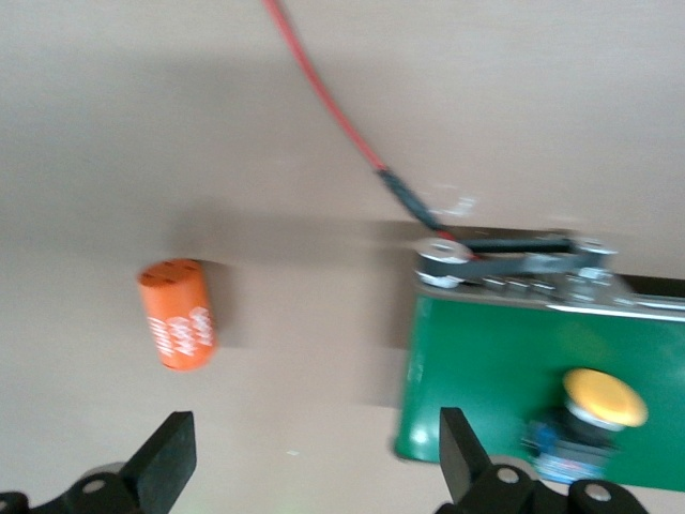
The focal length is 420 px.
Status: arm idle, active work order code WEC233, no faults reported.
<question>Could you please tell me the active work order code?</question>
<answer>WEC233</answer>
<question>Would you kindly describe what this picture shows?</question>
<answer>The picture shows an orange cylinder with white lettering beside a green object that has metal and black fittings, a red cable and a yellow-topped part, with black gripper fingers at the bottom edge.</answer>
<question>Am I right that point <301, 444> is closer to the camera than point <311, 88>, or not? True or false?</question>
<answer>false</answer>
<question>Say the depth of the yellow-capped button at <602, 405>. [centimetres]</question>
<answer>25.3</answer>
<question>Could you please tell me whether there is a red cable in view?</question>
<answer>Yes, a red cable is in view.</answer>
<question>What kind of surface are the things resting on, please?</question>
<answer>They are resting on a plain, light grey surface.</answer>
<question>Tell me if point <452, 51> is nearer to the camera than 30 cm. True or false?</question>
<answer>true</answer>
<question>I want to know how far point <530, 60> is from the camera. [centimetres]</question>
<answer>24.3</answer>
